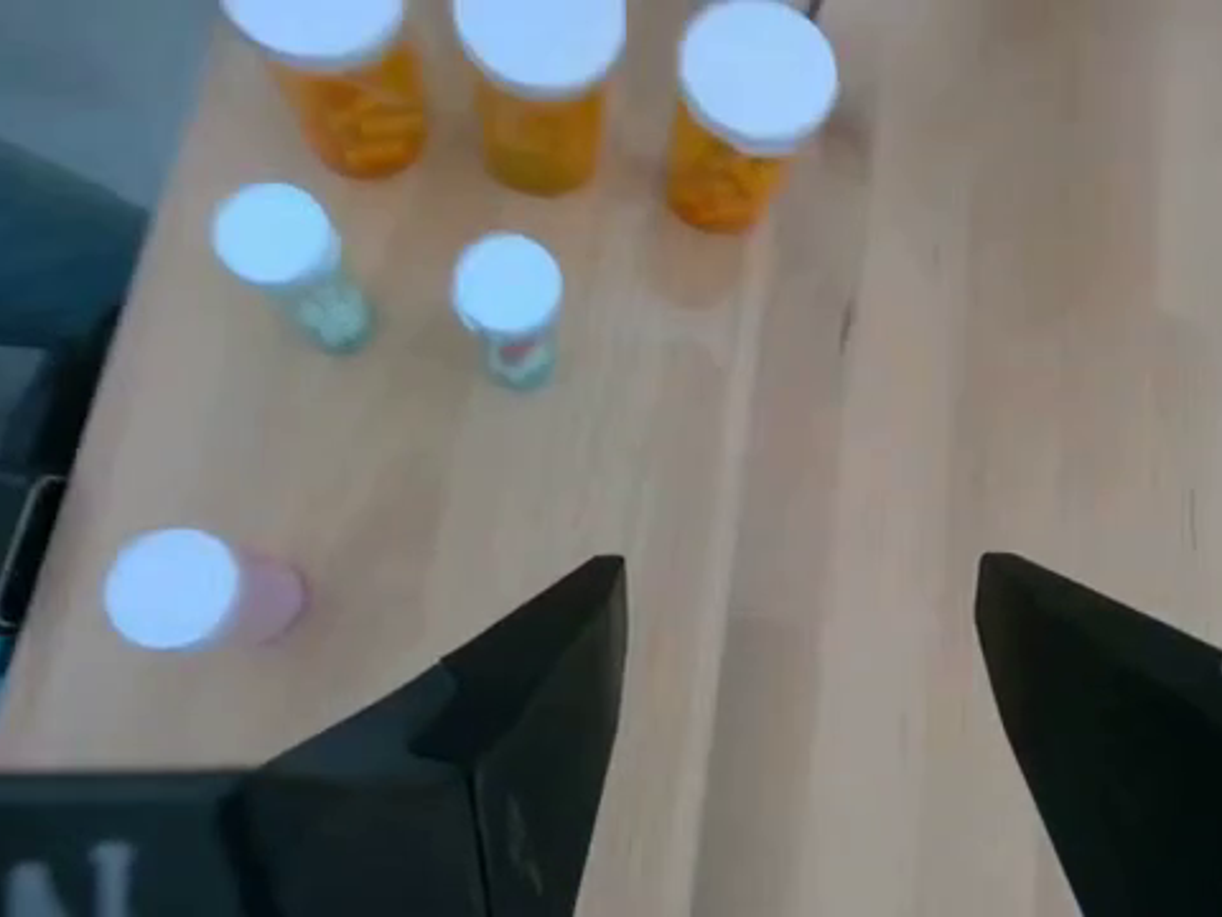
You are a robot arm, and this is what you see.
Q1. Which way would a fan aimed from the small white-capped bottle at (278, 245) at the small yellow bottle at (759, 85) push the air, left or right as seen by the camera? Format: JSON
A1. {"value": "right"}

Q2. Would the small white-capped bottle at (278, 245) sit on the right once the photo is rotated through 180 degrees? Format: JSON
A2. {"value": "yes"}

